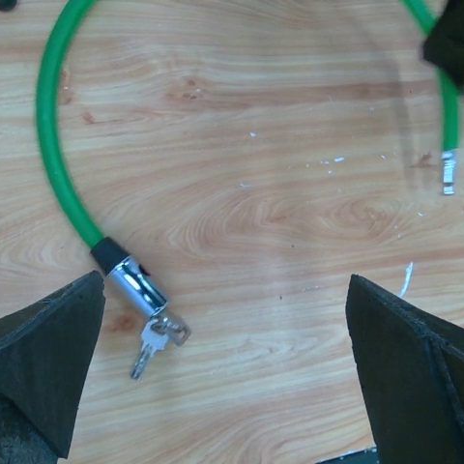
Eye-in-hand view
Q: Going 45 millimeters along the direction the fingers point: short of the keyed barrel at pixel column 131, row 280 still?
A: Yes
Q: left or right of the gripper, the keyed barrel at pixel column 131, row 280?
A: Going by the photo, left.
